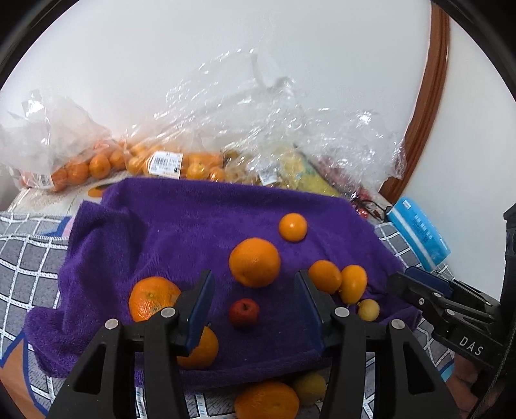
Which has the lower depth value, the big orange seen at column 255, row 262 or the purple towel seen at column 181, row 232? That would be the big orange.
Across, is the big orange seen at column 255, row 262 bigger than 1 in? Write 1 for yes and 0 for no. 1
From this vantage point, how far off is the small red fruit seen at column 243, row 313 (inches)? 5 in, roughly.
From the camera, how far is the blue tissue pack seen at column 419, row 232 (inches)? Estimated at 11 in.
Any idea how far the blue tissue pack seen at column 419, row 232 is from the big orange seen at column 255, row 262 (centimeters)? Approximately 33 cm.
